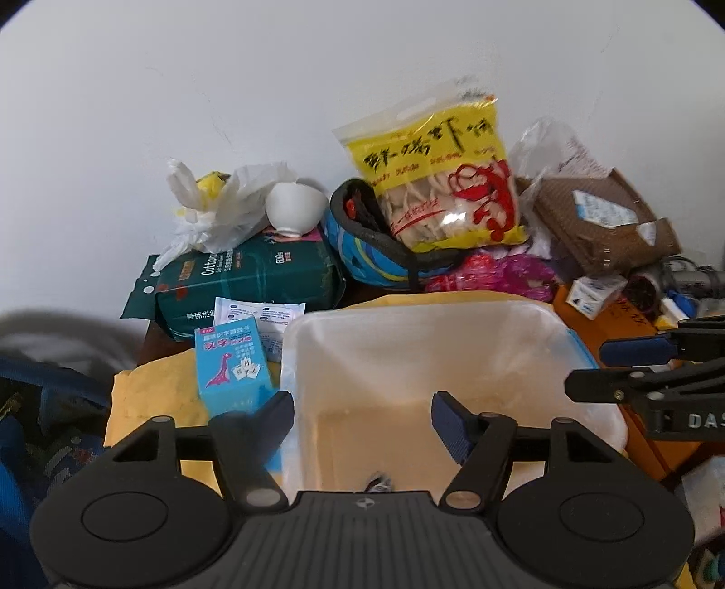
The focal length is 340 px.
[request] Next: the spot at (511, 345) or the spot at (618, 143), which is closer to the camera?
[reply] the spot at (511, 345)
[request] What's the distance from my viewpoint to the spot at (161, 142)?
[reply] 44.3 cm
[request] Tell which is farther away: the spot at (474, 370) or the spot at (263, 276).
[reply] the spot at (263, 276)
